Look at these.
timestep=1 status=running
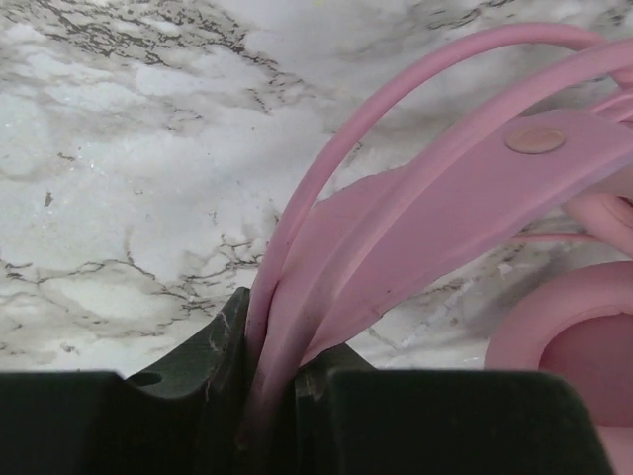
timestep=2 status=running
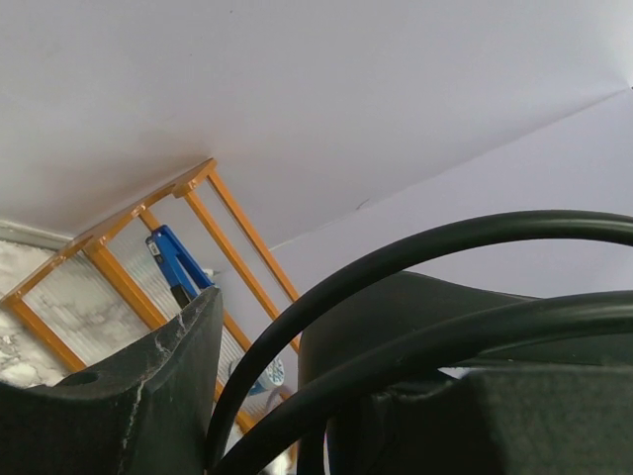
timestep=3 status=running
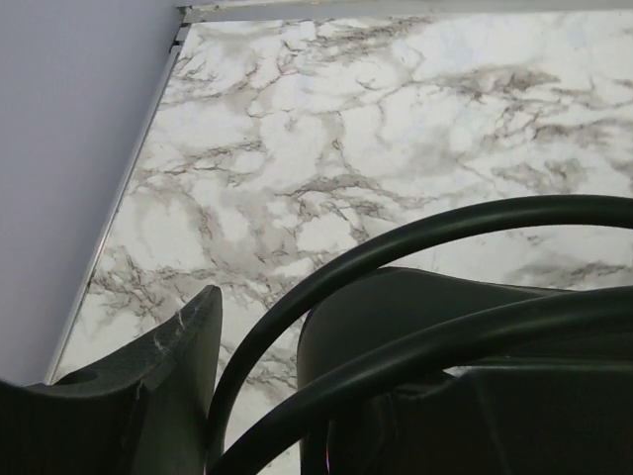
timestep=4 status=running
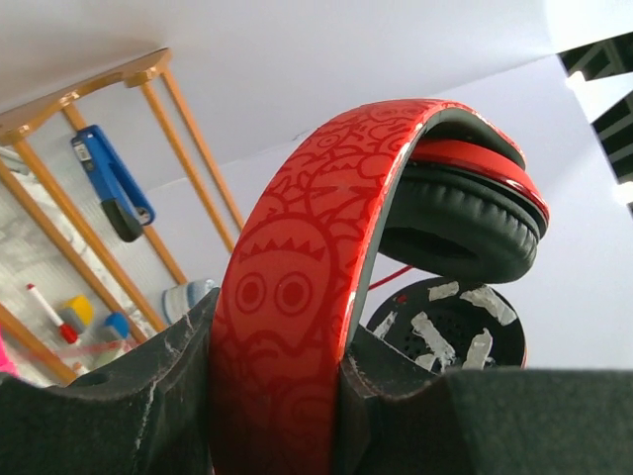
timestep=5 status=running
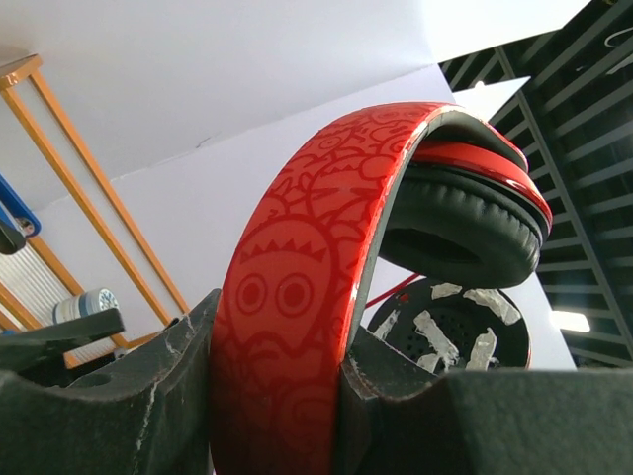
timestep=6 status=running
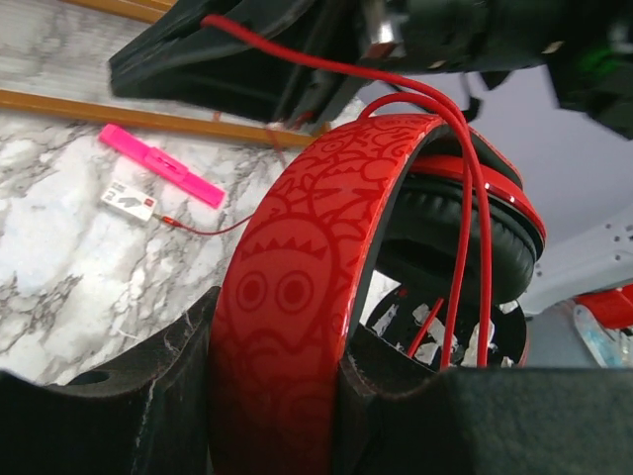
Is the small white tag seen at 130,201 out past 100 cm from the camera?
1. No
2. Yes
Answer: 1
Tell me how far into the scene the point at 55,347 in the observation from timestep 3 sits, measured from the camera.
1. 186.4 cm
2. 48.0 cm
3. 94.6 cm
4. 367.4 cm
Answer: 2
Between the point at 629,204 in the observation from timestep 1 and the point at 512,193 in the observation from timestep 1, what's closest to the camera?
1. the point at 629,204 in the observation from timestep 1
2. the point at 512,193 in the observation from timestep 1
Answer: 2
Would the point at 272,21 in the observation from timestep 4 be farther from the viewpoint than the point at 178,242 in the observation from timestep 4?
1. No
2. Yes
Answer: 1
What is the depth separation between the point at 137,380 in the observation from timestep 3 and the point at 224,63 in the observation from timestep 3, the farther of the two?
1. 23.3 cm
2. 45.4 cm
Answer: 2
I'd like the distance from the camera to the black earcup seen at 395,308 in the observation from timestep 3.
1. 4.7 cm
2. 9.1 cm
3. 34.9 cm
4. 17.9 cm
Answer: 2
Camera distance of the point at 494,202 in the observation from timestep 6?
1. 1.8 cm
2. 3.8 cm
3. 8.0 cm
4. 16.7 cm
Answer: 4
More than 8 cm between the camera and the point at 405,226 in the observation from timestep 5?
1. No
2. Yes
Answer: 2
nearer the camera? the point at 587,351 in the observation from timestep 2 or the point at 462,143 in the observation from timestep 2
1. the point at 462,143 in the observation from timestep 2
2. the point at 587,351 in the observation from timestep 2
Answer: 2
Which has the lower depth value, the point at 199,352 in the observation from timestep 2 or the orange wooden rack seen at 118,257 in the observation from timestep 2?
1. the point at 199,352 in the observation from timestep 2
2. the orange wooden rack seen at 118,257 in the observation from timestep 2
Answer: 1
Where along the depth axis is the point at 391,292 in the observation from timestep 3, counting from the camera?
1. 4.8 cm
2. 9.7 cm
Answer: 2
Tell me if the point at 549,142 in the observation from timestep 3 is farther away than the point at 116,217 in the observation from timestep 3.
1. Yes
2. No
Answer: 2
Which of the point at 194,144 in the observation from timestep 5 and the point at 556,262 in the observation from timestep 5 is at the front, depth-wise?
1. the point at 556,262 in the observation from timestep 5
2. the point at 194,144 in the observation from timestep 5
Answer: 2
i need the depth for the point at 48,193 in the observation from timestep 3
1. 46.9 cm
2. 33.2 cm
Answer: 1
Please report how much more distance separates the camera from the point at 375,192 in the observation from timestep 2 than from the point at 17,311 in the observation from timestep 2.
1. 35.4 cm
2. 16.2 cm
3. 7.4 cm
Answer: 1
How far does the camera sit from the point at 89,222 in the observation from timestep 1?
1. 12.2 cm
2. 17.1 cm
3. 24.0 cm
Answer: 2
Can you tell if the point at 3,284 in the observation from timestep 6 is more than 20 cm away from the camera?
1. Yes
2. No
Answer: 1
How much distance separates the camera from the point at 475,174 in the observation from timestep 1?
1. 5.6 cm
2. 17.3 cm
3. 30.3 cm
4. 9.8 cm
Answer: 4
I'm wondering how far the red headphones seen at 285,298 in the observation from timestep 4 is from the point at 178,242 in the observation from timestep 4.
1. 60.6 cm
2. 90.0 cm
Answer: 2
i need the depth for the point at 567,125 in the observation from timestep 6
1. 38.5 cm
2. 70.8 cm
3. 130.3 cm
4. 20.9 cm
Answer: 2
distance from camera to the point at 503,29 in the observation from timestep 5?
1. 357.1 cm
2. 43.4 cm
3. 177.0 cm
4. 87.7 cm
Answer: 4
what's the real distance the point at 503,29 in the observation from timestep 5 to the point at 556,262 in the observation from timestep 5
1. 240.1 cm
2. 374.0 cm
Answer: 1
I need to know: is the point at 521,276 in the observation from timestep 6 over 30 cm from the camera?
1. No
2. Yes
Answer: 1
